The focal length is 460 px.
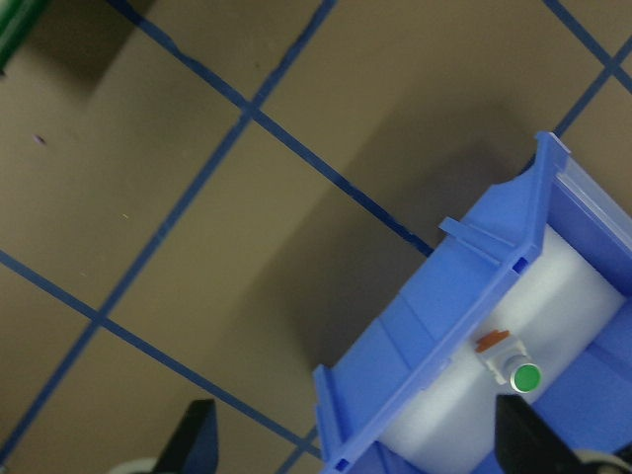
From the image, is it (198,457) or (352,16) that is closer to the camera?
(198,457)

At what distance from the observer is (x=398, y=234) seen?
442mm

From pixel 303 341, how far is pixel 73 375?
0.748ft

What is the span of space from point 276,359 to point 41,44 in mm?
349

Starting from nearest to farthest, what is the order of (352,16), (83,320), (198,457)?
(198,457), (352,16), (83,320)

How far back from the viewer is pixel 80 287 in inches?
16.85

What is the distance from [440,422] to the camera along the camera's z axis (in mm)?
477

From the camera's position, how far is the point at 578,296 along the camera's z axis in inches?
18.11

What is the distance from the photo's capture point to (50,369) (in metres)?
0.444

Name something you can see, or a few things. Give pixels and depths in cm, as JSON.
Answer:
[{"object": "button", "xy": [516, 373], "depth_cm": 41.8}, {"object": "blue bin", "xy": [434, 342], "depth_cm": 32.3}]

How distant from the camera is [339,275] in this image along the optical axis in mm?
446

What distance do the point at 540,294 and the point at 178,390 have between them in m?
0.376

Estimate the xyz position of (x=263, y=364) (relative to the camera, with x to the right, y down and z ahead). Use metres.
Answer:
(-0.057, 0.130, 0.461)

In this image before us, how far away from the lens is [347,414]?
366mm

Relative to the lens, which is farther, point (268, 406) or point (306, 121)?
point (268, 406)

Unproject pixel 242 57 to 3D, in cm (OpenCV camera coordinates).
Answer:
(-6.7, -15.4, 39.3)

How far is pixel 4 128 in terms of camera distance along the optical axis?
0.389 metres

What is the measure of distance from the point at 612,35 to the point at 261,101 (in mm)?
328
